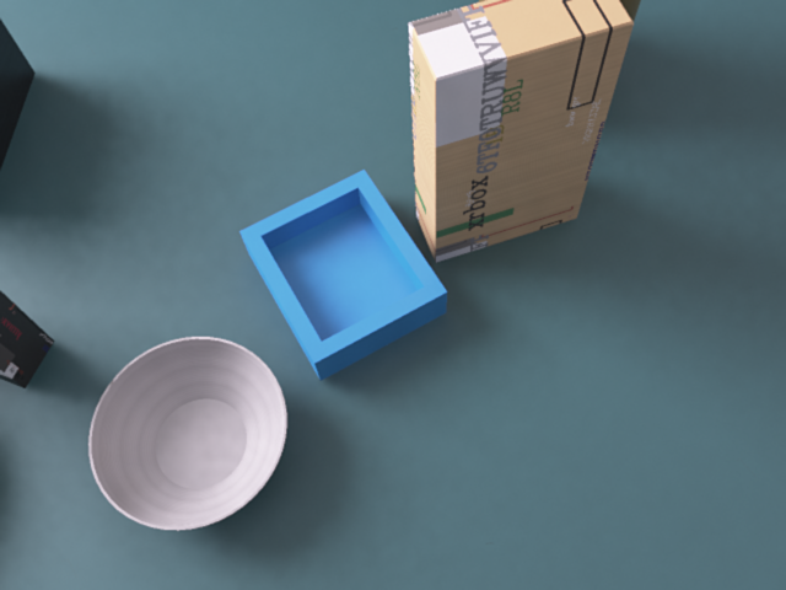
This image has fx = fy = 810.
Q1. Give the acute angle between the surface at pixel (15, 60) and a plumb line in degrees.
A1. 0

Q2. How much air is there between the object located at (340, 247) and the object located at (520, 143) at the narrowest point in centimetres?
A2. 1.0

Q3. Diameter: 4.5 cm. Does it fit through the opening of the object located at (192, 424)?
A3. Yes

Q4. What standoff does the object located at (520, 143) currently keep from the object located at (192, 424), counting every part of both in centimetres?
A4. 10.3

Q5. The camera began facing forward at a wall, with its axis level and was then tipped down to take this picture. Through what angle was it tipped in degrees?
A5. 64

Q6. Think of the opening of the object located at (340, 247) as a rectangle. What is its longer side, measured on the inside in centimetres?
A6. 6.7

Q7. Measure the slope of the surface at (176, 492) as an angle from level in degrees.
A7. 35

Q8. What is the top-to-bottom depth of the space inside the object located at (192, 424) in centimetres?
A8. 2.3

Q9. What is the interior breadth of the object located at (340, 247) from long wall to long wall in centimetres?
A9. 5.6

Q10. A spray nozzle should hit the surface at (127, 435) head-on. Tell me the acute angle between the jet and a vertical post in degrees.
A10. 42

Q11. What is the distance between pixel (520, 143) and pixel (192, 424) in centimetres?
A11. 20.1

